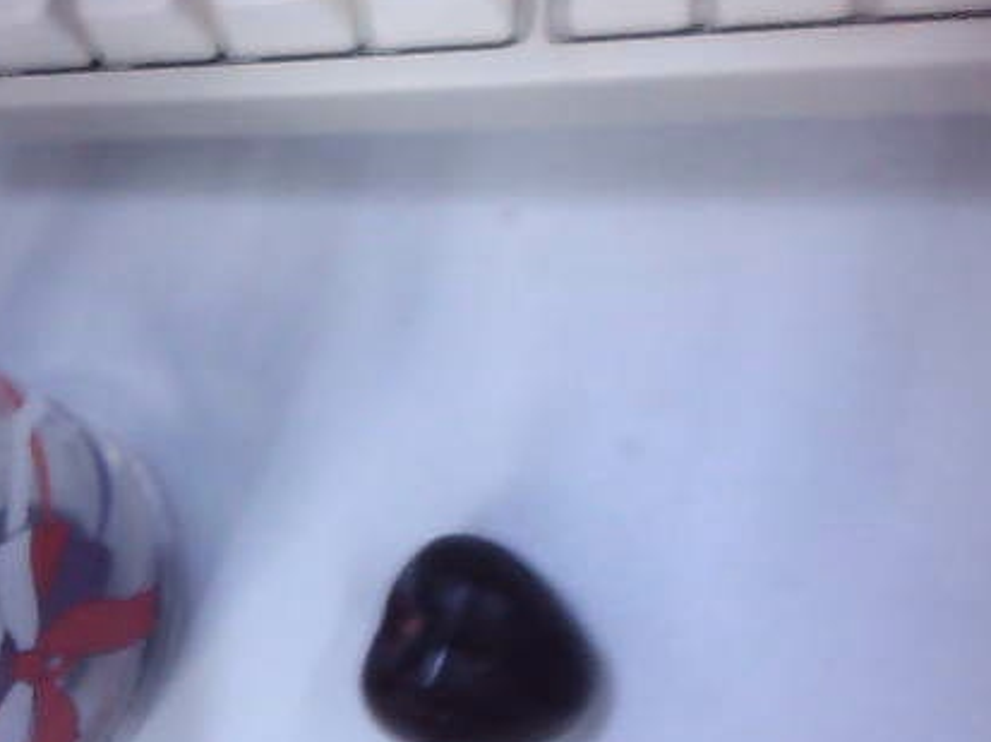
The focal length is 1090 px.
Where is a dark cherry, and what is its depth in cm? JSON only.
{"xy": [478, 671], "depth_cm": 14.0}
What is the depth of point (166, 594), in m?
0.18
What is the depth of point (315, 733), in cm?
16.6
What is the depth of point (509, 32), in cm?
15.2
